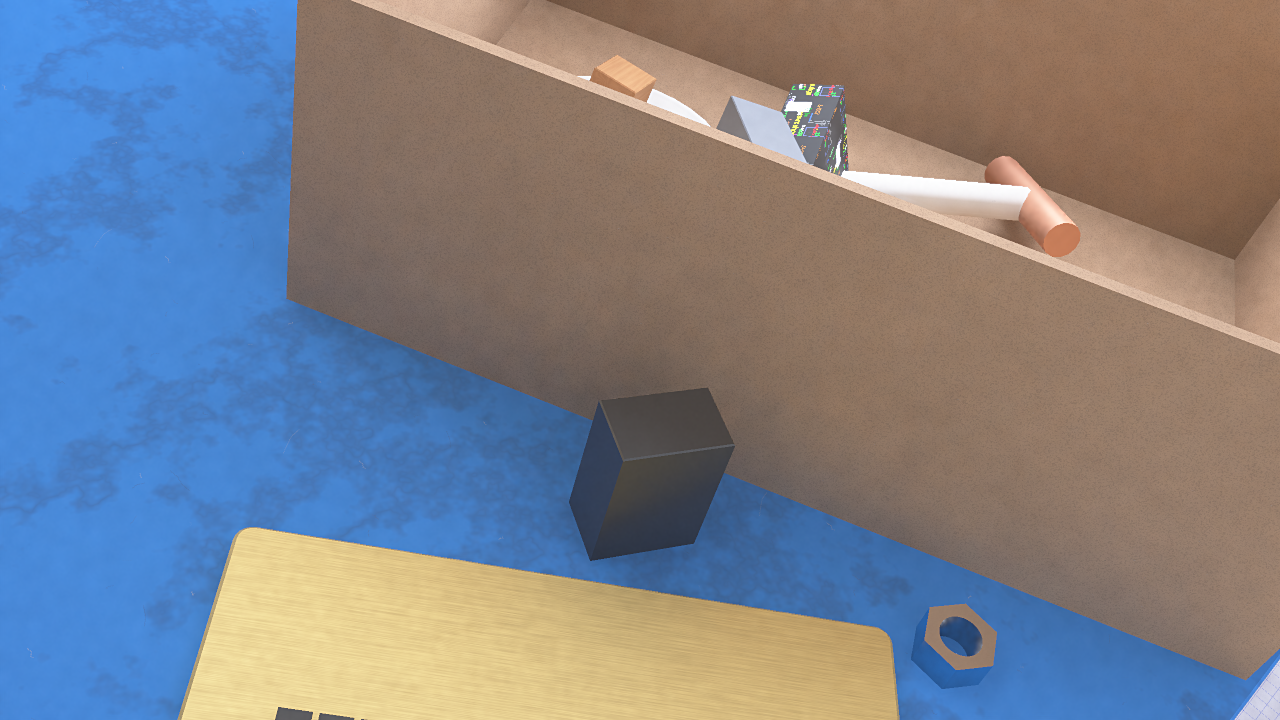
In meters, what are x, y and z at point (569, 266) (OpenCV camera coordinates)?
(-0.038, -0.050, 0.723)

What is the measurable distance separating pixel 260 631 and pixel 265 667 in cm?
2.0

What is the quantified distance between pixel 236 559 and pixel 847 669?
0.316 meters

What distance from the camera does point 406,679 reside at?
648 millimetres

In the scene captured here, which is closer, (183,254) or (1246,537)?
(1246,537)

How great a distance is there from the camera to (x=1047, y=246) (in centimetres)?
93.7

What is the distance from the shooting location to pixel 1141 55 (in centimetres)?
96.0

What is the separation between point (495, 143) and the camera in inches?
26.90

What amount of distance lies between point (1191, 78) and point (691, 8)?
0.368 meters

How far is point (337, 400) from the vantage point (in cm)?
76.8

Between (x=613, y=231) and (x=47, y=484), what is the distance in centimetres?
31.6

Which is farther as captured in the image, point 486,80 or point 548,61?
point 548,61

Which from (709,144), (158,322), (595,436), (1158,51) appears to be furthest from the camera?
(1158,51)

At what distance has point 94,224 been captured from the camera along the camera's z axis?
81.9 centimetres

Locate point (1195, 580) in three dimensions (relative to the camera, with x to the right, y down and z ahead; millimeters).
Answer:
(300, 119, 733)

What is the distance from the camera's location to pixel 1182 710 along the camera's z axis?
74.9cm

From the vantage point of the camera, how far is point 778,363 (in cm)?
72.3
